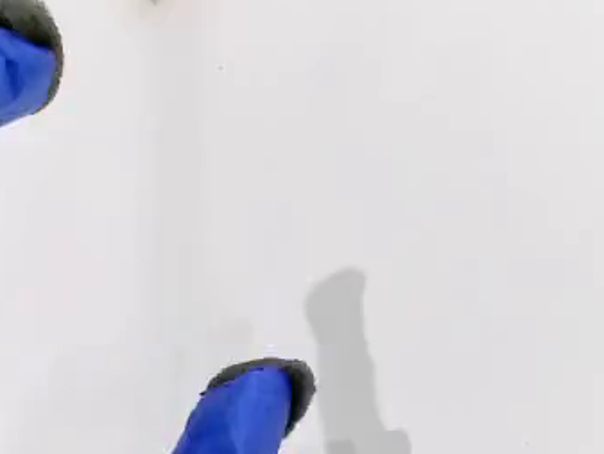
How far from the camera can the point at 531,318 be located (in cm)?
14.8

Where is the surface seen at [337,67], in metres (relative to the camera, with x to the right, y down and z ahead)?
(0.009, -0.040, 0.205)

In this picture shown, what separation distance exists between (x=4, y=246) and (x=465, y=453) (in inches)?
9.84

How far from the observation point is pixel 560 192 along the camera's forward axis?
0.490 ft

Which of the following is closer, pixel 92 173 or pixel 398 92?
pixel 398 92

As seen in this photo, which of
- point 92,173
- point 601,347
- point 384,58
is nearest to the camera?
point 601,347

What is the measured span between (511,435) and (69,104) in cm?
23.8

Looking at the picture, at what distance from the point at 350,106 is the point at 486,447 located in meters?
0.089

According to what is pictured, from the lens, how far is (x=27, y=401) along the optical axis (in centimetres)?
30.5

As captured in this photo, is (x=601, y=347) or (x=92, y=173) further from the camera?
(x=92, y=173)

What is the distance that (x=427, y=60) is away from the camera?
0.597 feet

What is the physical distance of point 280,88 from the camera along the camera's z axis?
0.222m

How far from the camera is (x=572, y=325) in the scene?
0.465 ft

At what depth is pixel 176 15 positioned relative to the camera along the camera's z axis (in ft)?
0.903

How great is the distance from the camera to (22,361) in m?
0.315

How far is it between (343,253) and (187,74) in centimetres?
10.1

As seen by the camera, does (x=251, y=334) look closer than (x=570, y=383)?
No

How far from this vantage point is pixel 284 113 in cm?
21.9

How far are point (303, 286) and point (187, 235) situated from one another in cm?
5.8

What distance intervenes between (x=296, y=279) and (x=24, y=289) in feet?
0.539

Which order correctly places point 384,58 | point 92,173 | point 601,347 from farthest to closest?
1. point 92,173
2. point 384,58
3. point 601,347

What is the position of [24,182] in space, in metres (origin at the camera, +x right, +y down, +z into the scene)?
(-0.115, -0.018, 0.344)

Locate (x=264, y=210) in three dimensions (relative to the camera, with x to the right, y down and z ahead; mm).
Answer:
(-10, -4, 217)
